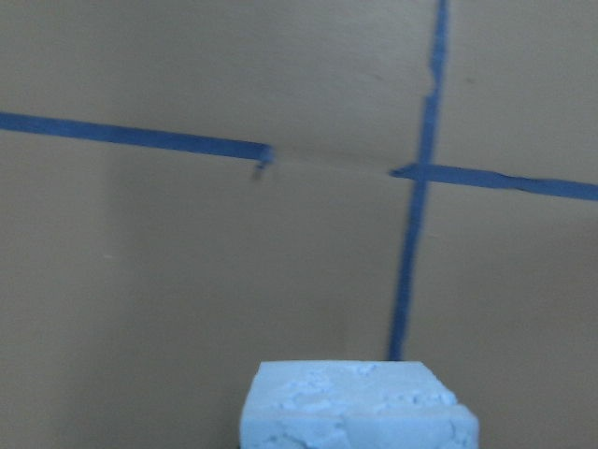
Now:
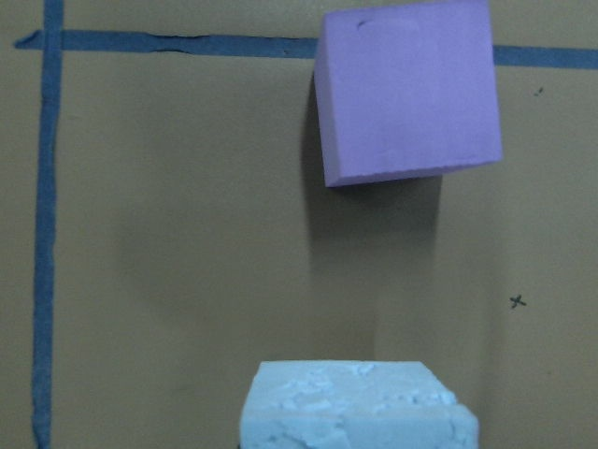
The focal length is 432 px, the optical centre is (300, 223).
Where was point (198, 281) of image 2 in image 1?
[517, 379]
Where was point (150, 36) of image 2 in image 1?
[500, 176]
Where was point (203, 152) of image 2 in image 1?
[532, 273]
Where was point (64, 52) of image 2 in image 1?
[430, 183]
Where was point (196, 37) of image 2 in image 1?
[535, 180]
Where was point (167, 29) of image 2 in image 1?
[513, 171]
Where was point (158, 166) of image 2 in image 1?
[495, 282]
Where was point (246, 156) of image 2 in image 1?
[565, 280]
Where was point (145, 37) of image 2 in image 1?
[495, 176]
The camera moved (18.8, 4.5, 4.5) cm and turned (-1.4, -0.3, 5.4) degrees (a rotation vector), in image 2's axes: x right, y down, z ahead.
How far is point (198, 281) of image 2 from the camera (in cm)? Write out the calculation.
Match in image 1: (517, 379)
Lens distortion: small
Without the rotation = (517, 379) rotated by (1.4, 0.3, -5.4) degrees = (531, 347)
Shift in x = 531 - 198 = 333 px
Pixels from centre = 531 - 300 = 231 px
Depth = (focal length * move right - pixels from centre * move ahead) / shift = (432 * 18.8 - 231 * 4.5) / 333 = (8121.6 - 1039.5) / 333 = 7082.1 / 333 = 21.3 cm
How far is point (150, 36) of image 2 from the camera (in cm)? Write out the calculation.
Match in image 1: (500, 176)
Lens distortion: small
Without the rotation = (500, 176) rotated by (1.4, 0.3, -5.4) degrees = (498, 146)
Shift in x = 498 - 150 = 348 px
Pixels from centre = 498 - 300 = 198 px
Depth = (focal length * move right - pixels from centre * move ahead) / shift = (432 * 18.8 - 198 * 4.5) / 348 = (8121.6 - 891) / 348 = 7230.6 / 348 = 20.8 cm
